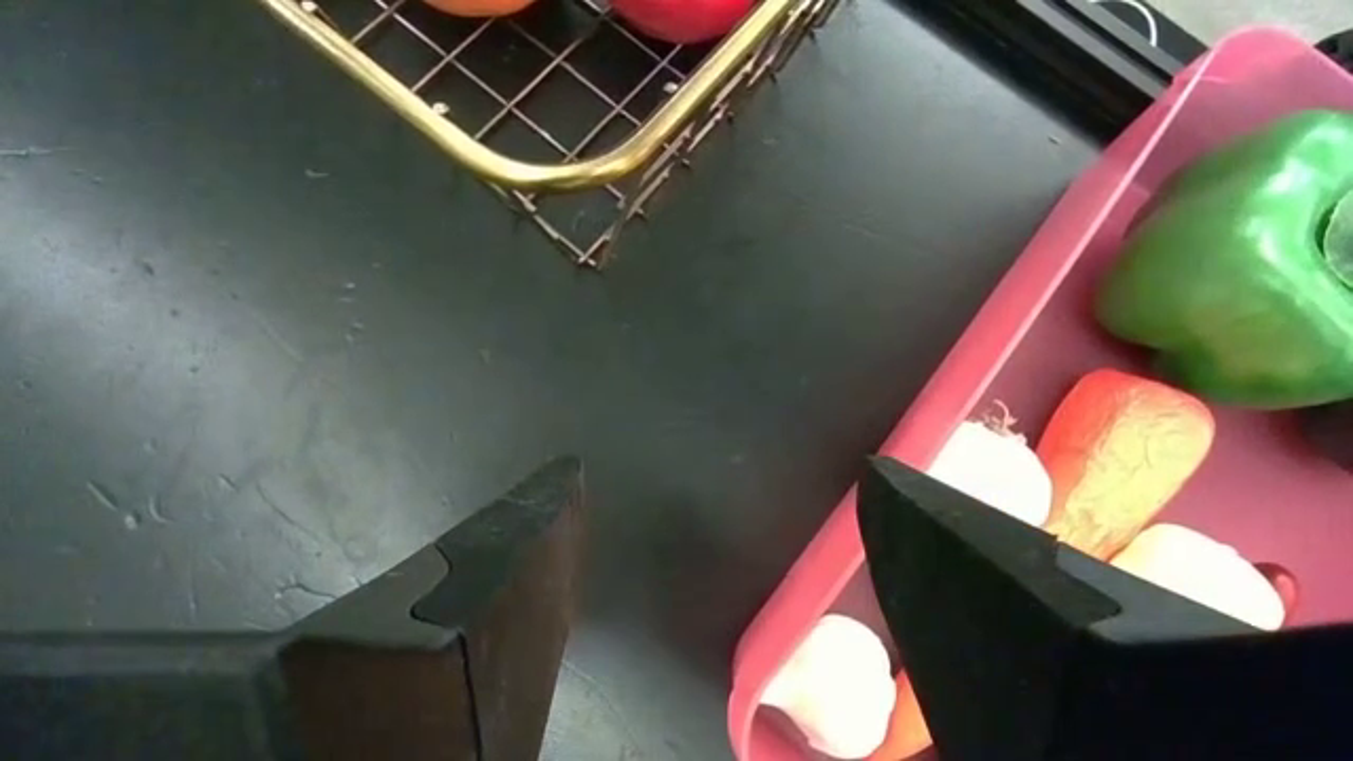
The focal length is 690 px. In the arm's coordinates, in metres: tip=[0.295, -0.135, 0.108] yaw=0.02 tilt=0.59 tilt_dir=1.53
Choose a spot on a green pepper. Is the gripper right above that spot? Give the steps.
Green pepper: pixel (1229, 282)
Going straight down, the gripper lands at: (690, 517)
Error right in the image ≈ 0.140 m
Error up in the image ≈ 0.060 m
Image right, in the arm's axes = (cos(yaw), sin(yaw)) = (cos(0.02), sin(0.02)) = (1.000, 0.020)
Image up, in the arm's axes = (-sin(yaw), cos(yaw)) = (-0.020, 1.000)
Move = error right × image right + error up × image up = 0.140 × (1.000, 0.020) + 0.060 × (-0.020, 1.000) = (0.139, 0.063) m
Goal = tip + move = (0.295, -0.135) + (0.139, 0.063) = (0.434, -0.072) m
Length of the move = √(0.139² + 0.063²) = 0.153 m
Lined up (within 0.02 m)? 0.153 ≥ 0.02, so no
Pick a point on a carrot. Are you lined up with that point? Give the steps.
Carrot: pixel (1125, 442)
Going straight down, the gripper lands at: (690, 517)
Error right in the image ≈ 0.124 m
Error up in the image ≈ 0.021 m
Image right, in the arm's axes = (cos(yaw), sin(yaw)) = (cos(0.02), sin(0.02)) = (1.000, 0.020)
Image up, in the arm's axes = (-sin(yaw), cos(yaw)) = (-0.020, 1.000)
Move = error right × image right + error up × image up = 0.124 × (1.000, 0.020) + 0.021 × (-0.020, 1.000) = (0.124, 0.023) m
Goal = tip + move = (0.295, -0.135) + (0.124, 0.023) = (0.419, -0.112) m
Length of the move = √(0.124² + 0.023²) = 0.126 m
Lined up (within 0.02 m)? 0.126 ≥ 0.02, so no
